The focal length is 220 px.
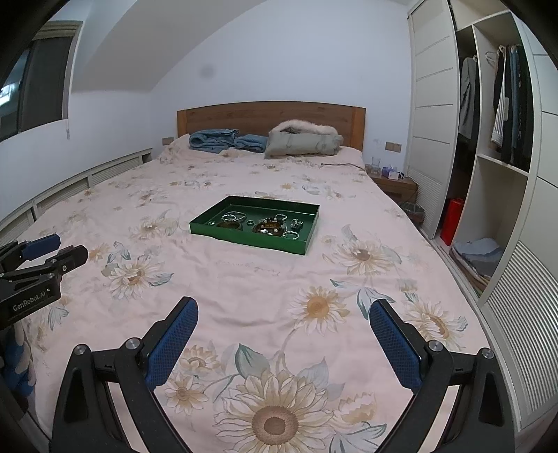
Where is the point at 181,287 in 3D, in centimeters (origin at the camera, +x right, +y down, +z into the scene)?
(-18.4, 9.0, 35.1)

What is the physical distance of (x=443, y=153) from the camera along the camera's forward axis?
3.731ft

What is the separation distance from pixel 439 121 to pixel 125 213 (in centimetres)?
197.2

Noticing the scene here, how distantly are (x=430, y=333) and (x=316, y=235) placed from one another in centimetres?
34.6

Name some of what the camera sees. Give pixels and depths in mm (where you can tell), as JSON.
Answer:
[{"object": "open wardrobe", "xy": [488, 146]}, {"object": "nightstand", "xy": [392, 184], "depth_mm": 1555}, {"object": "jewelry", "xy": [268, 224], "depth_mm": 540}]

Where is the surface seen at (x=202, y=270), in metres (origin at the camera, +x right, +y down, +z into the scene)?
(-0.160, 0.064, 0.399)

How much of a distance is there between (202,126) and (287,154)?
3.488 ft

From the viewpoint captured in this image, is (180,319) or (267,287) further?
(267,287)

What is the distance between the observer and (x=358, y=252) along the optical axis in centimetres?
45.7

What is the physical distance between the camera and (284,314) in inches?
12.34

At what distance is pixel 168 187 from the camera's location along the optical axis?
0.895 meters

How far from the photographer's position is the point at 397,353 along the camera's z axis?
7.3 cm

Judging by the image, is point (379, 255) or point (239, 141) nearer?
point (379, 255)

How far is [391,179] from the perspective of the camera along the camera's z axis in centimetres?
155.4

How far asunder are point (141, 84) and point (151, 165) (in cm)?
125.0

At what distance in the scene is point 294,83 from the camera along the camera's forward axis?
1.587 metres

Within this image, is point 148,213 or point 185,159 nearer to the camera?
point 148,213

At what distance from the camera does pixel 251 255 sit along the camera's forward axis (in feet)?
1.467
